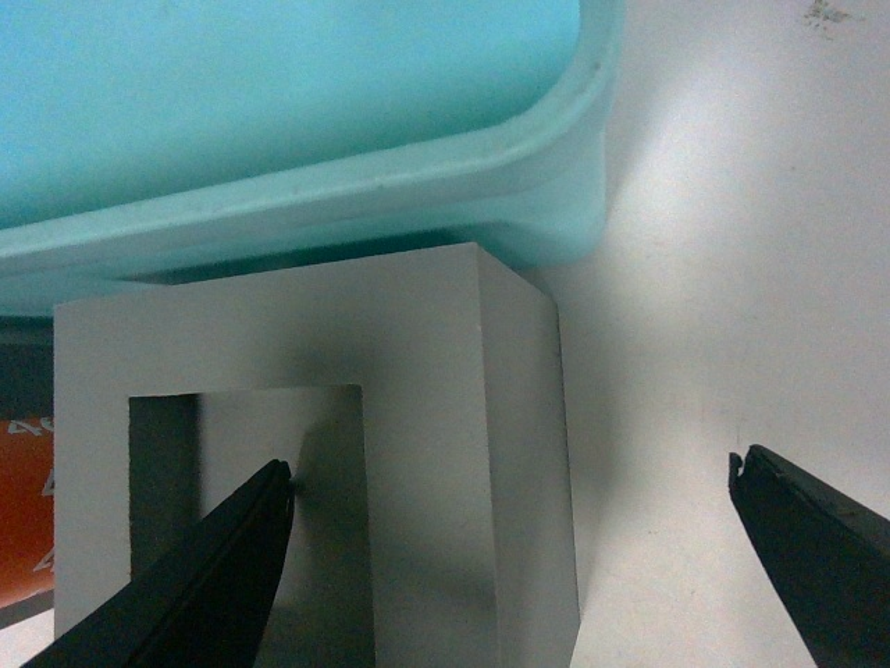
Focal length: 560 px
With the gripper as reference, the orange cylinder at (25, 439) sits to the left.
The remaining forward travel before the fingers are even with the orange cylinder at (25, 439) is 3.0 cm.
